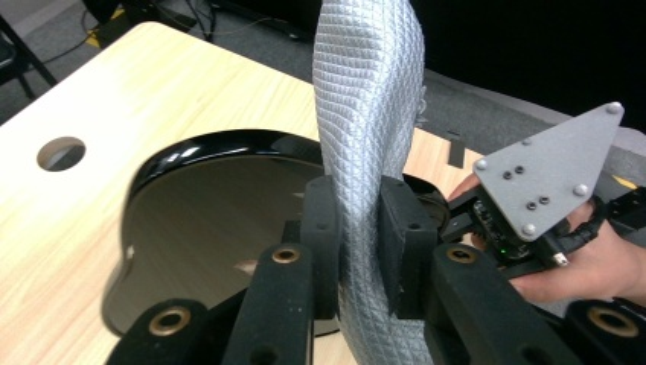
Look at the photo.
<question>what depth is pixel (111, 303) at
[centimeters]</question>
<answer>16.6cm</answer>
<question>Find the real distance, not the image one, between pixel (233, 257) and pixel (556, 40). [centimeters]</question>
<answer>132.6cm</answer>
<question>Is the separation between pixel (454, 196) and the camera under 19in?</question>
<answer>Yes</answer>
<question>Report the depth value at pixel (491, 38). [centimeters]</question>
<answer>116.1cm</answer>
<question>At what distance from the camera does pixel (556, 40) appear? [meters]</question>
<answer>1.080m</answer>
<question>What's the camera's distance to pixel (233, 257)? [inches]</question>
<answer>6.5in</answer>
